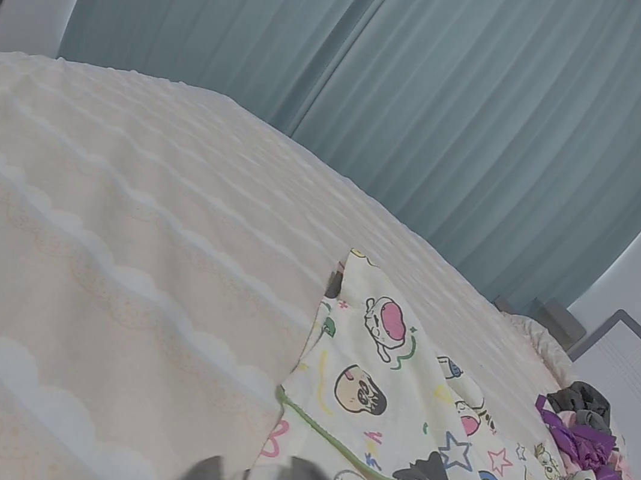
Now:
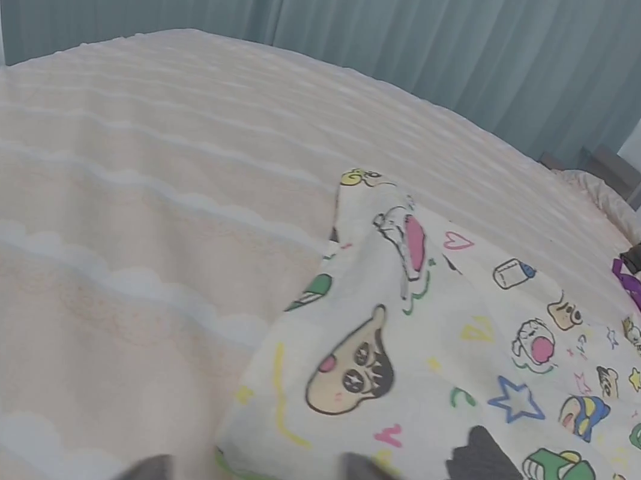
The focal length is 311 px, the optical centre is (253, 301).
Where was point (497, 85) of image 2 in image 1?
[471, 228]
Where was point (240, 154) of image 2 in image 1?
[239, 217]
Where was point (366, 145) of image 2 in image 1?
[341, 245]
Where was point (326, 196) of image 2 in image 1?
[299, 272]
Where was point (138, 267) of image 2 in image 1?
[139, 270]
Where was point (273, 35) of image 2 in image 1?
[295, 127]
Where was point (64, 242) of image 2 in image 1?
[84, 227]
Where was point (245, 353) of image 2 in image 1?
[207, 361]
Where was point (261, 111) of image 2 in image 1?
[265, 190]
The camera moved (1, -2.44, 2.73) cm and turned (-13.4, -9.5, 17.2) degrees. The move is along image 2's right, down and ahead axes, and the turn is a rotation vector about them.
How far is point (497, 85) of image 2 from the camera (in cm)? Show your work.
Match in image 1: (471, 228)
Lens distortion: too large to triangulate
Estimated depth ~ 89.9 cm
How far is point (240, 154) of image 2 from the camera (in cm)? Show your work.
Match in image 1: (239, 217)
Lens distortion: too large to triangulate
Estimated depth ~ 23.2 cm
